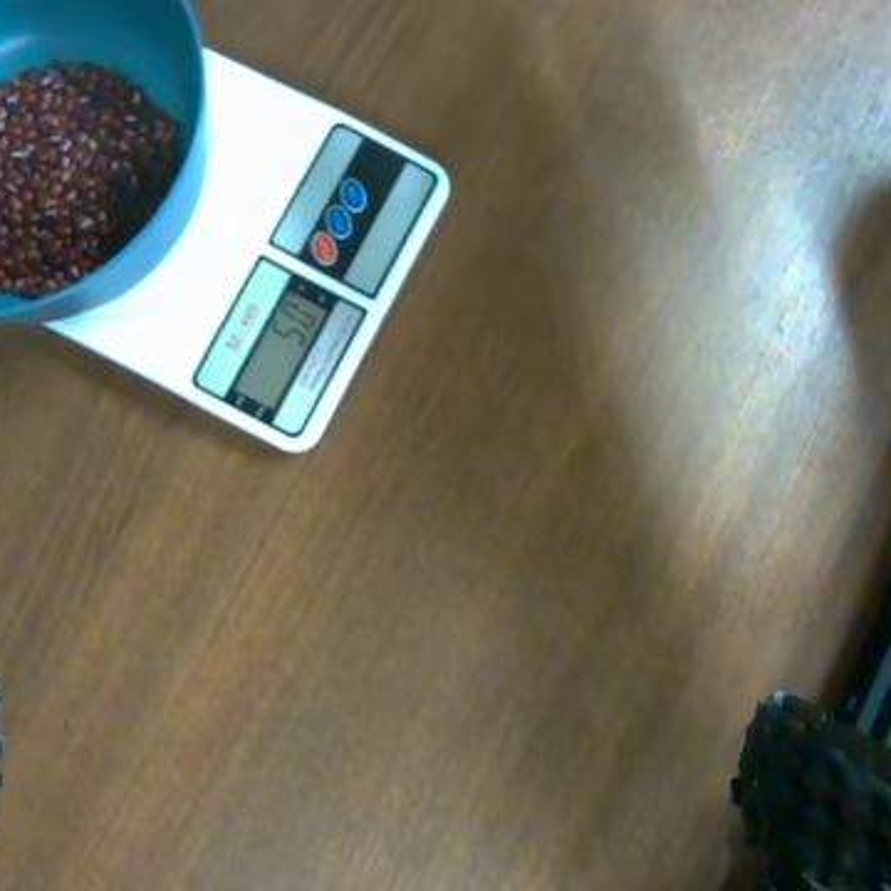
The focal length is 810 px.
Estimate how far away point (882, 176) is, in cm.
38.7
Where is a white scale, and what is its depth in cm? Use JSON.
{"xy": [246, 322], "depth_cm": 36.5}
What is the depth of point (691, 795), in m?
0.350
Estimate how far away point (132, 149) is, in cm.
35.5
